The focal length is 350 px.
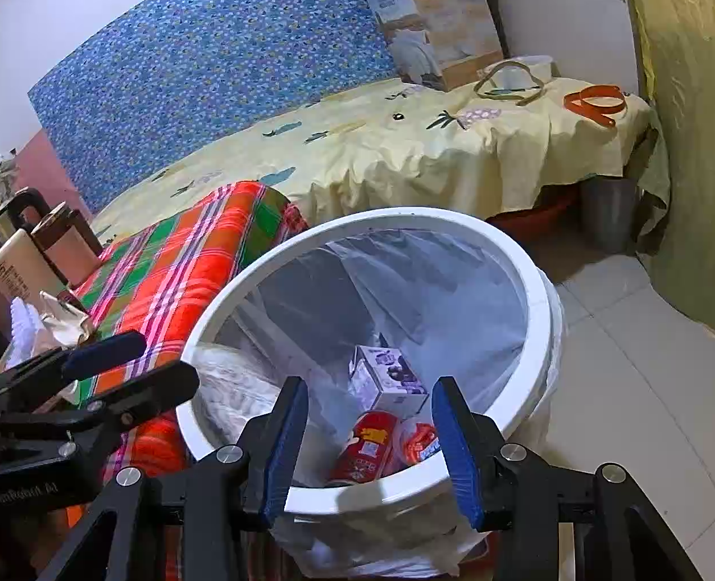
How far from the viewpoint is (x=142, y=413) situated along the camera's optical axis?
0.363ft

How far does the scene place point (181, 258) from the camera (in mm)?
370

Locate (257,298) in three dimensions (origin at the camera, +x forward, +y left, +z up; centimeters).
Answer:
(29.2, 8.6, -0.6)

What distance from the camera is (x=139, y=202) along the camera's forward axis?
1.106m

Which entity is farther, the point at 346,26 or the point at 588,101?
the point at 346,26

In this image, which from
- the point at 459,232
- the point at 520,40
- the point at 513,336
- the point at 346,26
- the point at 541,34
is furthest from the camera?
the point at 346,26

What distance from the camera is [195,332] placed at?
0.244 m

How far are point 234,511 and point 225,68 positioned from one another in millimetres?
1588

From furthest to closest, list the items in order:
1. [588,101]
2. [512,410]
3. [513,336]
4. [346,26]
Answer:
[346,26] > [588,101] > [513,336] > [512,410]

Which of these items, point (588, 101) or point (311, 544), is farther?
point (588, 101)

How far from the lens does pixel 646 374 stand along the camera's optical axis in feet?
1.823

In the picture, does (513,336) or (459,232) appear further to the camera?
(459,232)

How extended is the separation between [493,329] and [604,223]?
2.707 feet

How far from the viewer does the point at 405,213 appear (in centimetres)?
28.1

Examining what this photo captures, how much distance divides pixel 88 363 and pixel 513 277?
0.262 m

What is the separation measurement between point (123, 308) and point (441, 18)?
3.917 feet

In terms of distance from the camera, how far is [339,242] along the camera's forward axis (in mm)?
307

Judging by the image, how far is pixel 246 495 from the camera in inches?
2.60

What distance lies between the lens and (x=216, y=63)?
1.168 metres

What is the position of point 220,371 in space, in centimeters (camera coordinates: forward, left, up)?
(21.9, 9.2, -5.4)

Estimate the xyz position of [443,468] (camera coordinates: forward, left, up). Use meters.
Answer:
(0.121, -0.033, -0.068)

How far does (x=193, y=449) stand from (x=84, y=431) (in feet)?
0.273

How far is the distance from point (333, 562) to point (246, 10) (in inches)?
65.35
